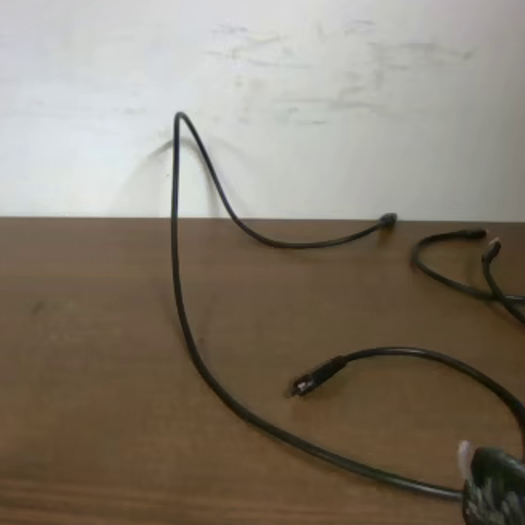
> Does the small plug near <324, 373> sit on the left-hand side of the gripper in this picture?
Nope.
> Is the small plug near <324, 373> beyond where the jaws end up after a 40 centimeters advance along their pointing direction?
Nope.
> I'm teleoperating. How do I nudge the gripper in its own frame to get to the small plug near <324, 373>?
Right 7.3 centimeters, down 14.2 centimeters, forward 23.4 centimeters.
